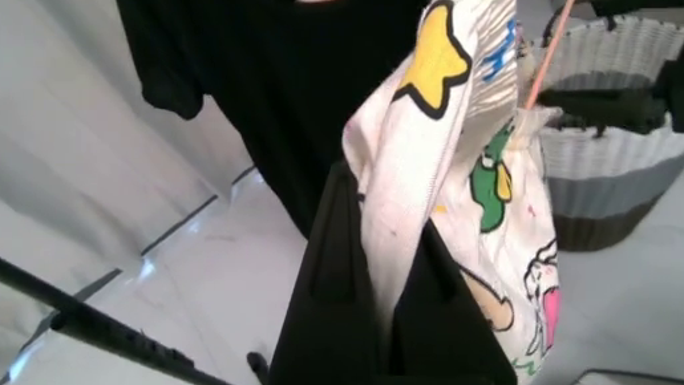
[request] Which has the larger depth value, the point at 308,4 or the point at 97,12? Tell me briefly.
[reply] The point at 97,12 is the more distant one.
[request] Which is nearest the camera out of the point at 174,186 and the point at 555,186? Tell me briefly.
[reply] Looks like the point at 555,186.
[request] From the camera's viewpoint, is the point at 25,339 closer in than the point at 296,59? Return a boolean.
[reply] False
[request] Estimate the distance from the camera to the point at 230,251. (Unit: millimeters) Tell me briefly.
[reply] 1457 mm, roughly.
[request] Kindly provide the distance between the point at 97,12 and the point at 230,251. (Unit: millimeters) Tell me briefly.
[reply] They're about 811 mm apart.
